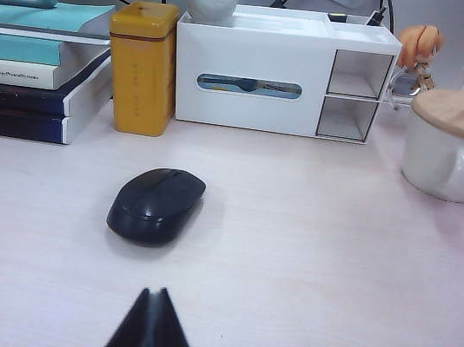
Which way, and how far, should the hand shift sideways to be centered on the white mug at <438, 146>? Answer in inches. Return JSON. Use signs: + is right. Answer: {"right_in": 8.9}
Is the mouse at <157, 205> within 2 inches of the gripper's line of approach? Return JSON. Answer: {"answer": false}
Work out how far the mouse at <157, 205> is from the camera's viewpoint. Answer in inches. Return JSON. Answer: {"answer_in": 12.1}
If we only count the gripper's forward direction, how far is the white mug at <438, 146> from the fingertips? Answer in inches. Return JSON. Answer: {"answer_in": 9.5}
